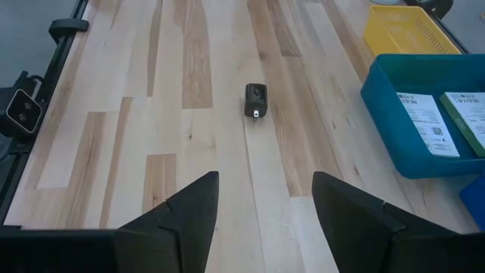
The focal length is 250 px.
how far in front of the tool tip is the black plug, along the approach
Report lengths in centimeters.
around 24.7 cm

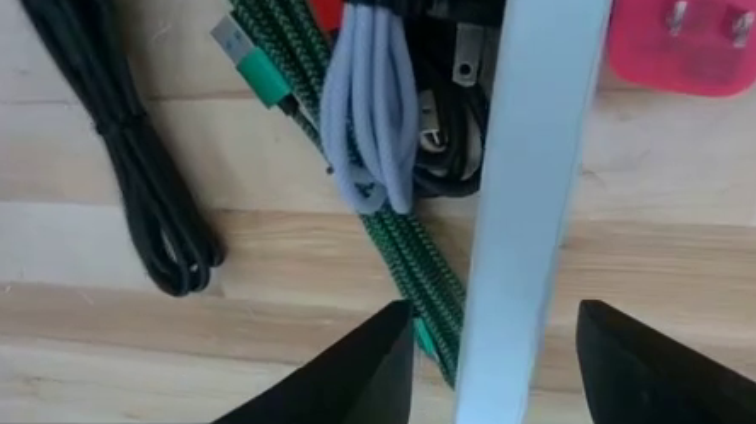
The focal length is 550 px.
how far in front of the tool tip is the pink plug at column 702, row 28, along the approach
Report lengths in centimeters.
around 2.7 cm

